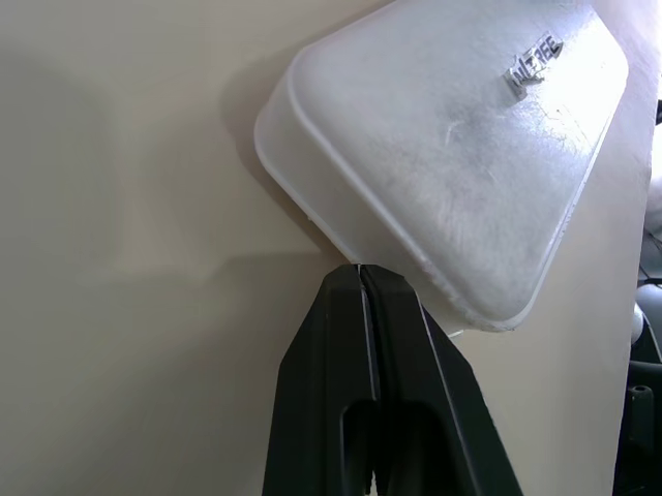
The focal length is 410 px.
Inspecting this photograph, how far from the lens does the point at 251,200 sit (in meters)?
0.10

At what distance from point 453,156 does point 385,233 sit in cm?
2.7

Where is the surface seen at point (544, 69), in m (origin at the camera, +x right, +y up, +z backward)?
(0.074, 0.062, -0.139)

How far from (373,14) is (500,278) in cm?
7.7

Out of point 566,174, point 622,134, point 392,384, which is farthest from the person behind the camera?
point 622,134

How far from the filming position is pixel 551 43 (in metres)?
0.15

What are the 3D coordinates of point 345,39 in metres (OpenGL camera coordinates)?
(0.004, 0.051, -0.097)

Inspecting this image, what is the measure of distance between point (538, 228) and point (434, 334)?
2.19 inches

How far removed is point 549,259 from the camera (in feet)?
0.35

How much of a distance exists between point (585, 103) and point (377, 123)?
0.354ft

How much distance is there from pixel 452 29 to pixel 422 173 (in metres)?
0.06

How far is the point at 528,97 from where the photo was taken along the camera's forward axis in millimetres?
127

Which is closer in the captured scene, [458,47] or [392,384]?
[392,384]

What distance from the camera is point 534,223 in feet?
0.35

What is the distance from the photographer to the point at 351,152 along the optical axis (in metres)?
0.09

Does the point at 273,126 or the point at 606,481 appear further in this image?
the point at 606,481

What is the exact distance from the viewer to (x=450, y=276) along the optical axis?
89 mm

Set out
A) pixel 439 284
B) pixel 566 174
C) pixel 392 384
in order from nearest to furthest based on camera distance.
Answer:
pixel 392 384 → pixel 439 284 → pixel 566 174

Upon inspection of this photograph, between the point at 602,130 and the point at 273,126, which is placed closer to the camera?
the point at 273,126

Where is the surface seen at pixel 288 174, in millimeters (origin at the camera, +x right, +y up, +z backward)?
(-10, 18, -99)

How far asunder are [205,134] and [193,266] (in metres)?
0.04

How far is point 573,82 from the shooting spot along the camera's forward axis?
15.1 centimetres

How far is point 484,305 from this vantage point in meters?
0.09
